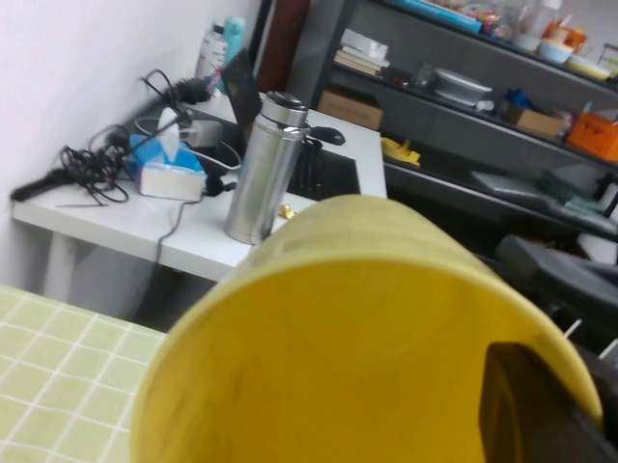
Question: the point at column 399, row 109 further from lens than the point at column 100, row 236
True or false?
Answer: true

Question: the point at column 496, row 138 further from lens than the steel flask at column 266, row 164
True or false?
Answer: true

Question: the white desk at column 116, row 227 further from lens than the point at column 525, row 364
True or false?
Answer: true

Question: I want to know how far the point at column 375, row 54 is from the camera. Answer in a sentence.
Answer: The point at column 375, row 54 appears at a camera distance of 1.98 m.

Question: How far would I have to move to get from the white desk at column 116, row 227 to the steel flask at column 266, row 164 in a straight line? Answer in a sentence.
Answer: Between the white desk at column 116, row 227 and the steel flask at column 266, row 164, the distance is 0.20 m.

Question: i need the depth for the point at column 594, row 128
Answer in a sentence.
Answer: The camera sees the point at column 594, row 128 at a depth of 2.08 m.

